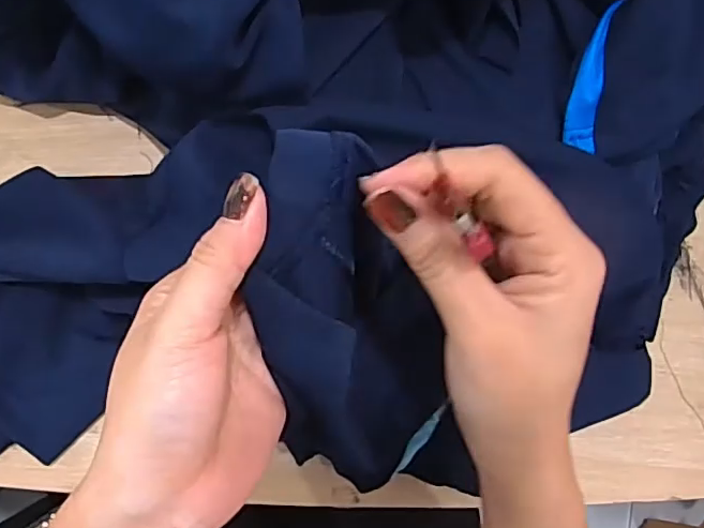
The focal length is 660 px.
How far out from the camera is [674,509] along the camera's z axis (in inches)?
53.06

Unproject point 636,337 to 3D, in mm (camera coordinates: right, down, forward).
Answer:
(190, 41, 406)

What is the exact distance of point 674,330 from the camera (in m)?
0.486

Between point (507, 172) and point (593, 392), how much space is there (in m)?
0.227

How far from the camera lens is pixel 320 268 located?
0.777 ft

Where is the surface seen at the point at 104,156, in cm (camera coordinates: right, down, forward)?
(-16.8, -7.8, 43.1)

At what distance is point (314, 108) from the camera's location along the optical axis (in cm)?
35.0

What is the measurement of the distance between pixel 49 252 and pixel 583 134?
1.085 feet

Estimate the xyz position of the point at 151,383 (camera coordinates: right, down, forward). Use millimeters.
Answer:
(-65, 39, 205)

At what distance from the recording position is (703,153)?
1.599ft

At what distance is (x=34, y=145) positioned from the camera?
43.0cm

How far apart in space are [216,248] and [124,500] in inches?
3.64

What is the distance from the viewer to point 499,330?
215mm

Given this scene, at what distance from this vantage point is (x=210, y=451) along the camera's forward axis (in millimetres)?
217

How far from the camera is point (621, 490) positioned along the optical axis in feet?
1.493
